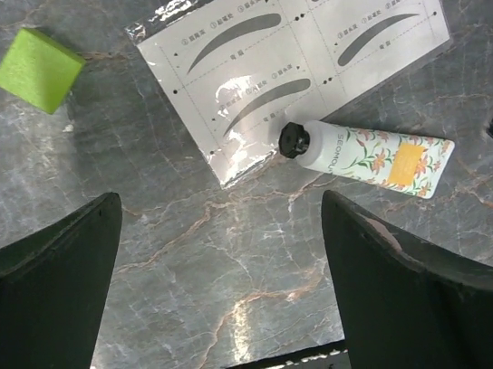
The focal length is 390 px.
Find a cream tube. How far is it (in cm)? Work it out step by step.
Location: (398, 161)
Edge pixels: (360, 180), (369, 130)
Apparent size = √((369 - 360)² + (180 - 130)²) = 51 px
Real size ≈ 2.7 cm
Depth = focal length × real size / apparent size = 390 × 2.7 / 51 = 20.6 cm
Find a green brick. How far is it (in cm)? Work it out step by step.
Location: (38, 70)
Edge pixels: (22, 99), (54, 41)
Apparent size = √((54 - 22)² + (99 - 41)²) = 66 px
Real size ≈ 2.6 cm
Depth = focal length × real size / apparent size = 390 × 2.6 / 66 = 15.4 cm
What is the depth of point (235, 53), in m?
0.191
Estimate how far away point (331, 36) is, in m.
0.200
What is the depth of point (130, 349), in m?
0.221
